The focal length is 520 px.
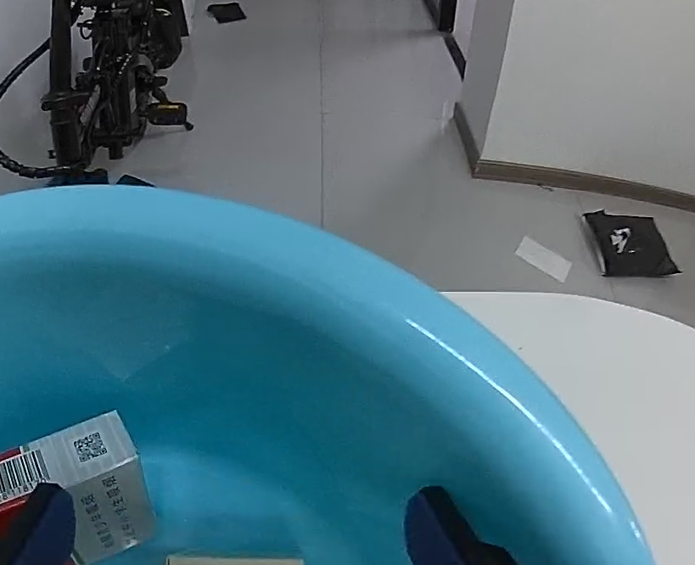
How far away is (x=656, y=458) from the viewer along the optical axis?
0.819 ft

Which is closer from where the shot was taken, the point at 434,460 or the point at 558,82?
the point at 434,460

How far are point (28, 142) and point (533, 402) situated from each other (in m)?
1.492

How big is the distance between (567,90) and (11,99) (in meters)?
1.468

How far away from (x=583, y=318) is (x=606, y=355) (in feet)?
0.090

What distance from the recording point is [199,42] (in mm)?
1983

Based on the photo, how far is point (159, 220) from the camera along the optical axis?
10.9 cm

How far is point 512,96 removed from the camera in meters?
1.309

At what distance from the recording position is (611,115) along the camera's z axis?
1.321 metres

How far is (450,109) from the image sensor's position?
173.0 centimetres

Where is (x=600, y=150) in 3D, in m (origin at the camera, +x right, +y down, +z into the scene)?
(0.782, -0.414, 1.426)

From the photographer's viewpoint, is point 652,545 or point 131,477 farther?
point 652,545

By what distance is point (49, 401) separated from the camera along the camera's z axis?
0.489 ft

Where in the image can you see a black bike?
[95, 66]

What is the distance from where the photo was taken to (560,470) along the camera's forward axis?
9.2cm

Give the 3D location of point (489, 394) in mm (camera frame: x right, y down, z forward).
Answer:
(28, 21, 98)

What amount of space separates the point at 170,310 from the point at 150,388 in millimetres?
43

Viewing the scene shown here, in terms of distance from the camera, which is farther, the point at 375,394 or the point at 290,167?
the point at 290,167

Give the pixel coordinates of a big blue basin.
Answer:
[324, 329]
